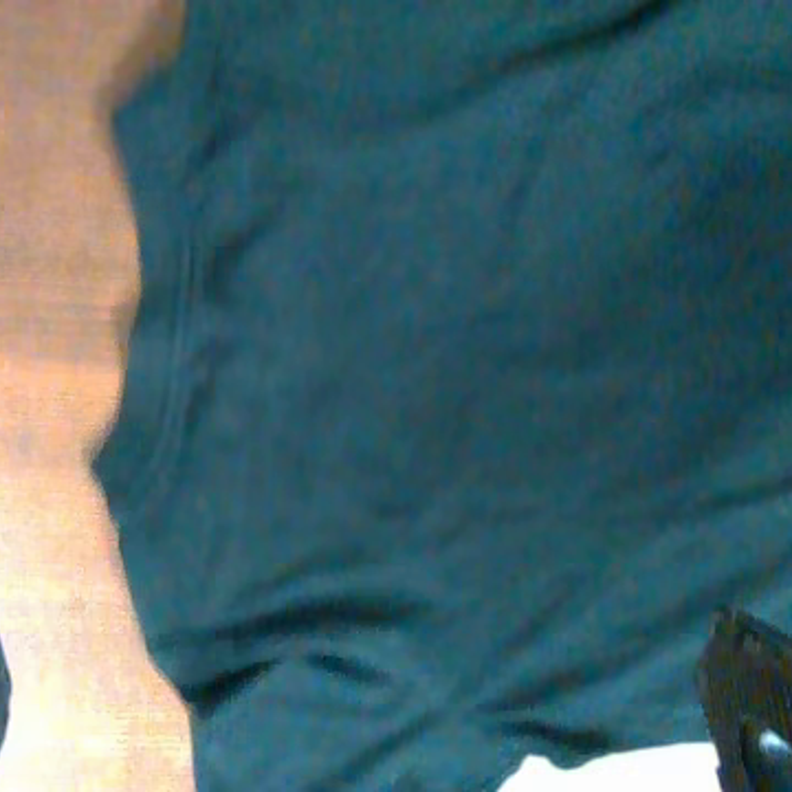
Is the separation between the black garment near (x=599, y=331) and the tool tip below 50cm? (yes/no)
Yes
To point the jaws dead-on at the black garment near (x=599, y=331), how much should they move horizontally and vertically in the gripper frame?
11.0cm right, 4.4cm down
